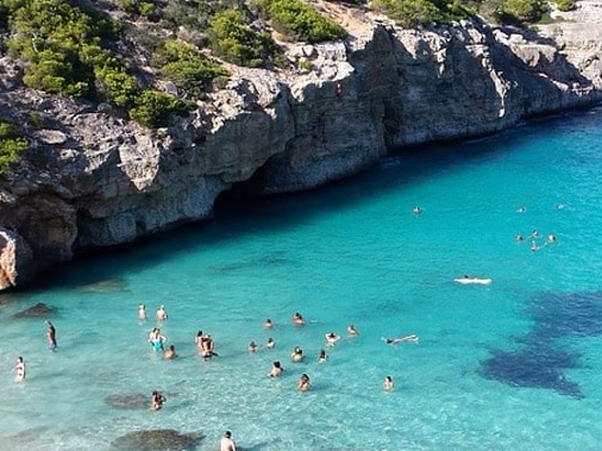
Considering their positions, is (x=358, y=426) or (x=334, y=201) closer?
(x=358, y=426)

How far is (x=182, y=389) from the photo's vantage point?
2468cm

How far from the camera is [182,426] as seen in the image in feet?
73.3

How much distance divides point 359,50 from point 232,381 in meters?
30.2

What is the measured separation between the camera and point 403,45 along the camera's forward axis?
5426cm

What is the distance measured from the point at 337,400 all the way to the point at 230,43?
1042 inches

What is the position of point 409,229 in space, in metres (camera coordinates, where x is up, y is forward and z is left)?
(-0.20, 41.41, -5.86)

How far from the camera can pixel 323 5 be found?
54779mm

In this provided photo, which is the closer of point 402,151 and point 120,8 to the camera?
point 120,8

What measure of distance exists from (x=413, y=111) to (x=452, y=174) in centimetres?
762

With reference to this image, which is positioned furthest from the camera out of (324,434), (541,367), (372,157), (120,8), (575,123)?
(575,123)

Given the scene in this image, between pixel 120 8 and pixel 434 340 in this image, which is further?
pixel 120 8

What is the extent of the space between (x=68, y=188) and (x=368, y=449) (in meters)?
19.6

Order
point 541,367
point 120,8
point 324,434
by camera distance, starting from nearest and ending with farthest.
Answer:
1. point 324,434
2. point 541,367
3. point 120,8

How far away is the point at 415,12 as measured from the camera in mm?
56766

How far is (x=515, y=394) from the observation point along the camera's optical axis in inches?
976

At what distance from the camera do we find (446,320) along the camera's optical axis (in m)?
30.5

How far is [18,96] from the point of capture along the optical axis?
116 feet

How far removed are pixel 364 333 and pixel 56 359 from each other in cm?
1164

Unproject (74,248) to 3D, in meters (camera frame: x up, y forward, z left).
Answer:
(-1.13, 36.63, 11.34)

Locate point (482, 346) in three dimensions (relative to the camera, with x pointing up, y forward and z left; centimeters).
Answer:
(-448, 2831, -665)

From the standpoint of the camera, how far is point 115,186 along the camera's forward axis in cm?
3564

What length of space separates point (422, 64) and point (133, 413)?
39.4 metres
